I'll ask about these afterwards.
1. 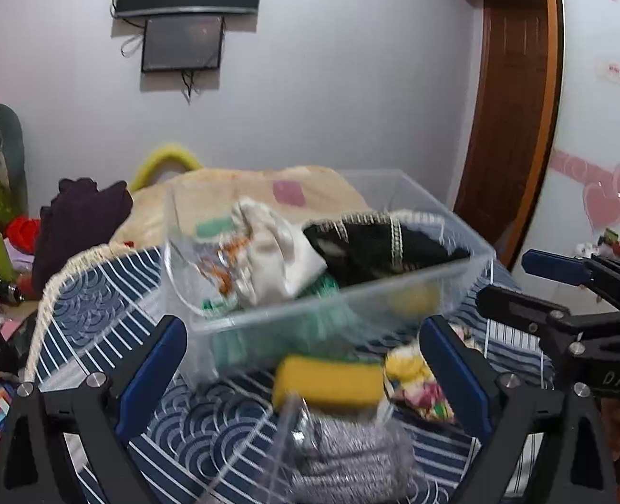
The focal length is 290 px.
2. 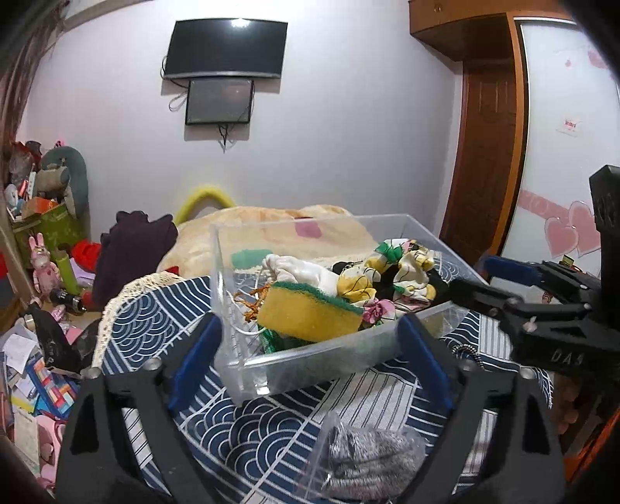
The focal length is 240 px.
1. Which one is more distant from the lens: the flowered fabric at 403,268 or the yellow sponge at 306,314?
the flowered fabric
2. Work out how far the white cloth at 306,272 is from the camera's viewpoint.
20 centimetres
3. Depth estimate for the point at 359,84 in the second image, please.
139 centimetres
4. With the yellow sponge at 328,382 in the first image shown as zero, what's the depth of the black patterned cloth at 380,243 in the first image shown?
6 centimetres
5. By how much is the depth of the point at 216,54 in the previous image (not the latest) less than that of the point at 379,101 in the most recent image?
38 centimetres
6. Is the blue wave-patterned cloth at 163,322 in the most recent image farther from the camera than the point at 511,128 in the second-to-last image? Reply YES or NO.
NO
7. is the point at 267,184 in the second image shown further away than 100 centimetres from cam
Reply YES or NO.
YES
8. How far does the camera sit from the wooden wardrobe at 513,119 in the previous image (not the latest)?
154 centimetres
